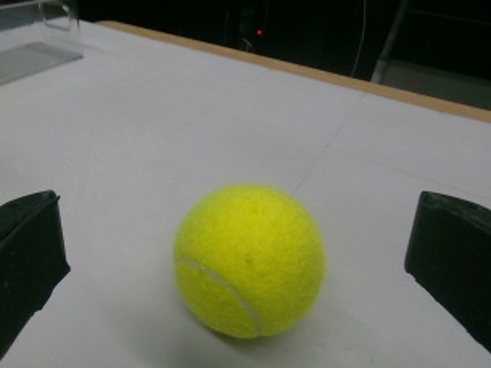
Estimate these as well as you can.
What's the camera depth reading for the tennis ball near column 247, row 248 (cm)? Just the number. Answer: 12.8
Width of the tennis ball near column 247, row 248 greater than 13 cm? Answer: no
